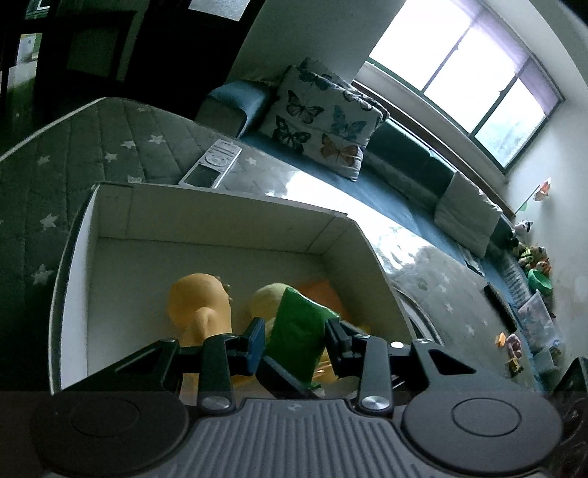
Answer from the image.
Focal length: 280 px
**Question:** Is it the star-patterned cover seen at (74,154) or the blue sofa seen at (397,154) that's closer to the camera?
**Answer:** the star-patterned cover

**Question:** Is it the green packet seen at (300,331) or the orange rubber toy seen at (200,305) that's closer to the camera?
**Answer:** the green packet

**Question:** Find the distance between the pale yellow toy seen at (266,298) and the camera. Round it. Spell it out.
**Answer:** twenty-three centimetres

